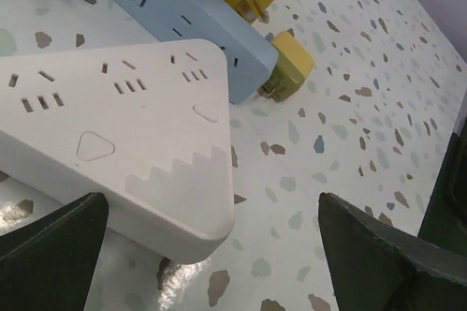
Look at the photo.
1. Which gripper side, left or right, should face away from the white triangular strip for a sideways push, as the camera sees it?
right
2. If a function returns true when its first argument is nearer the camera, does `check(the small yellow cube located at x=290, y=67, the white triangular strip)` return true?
no
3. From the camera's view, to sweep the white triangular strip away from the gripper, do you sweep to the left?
yes
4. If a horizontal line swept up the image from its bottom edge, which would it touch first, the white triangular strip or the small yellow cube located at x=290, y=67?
the white triangular strip
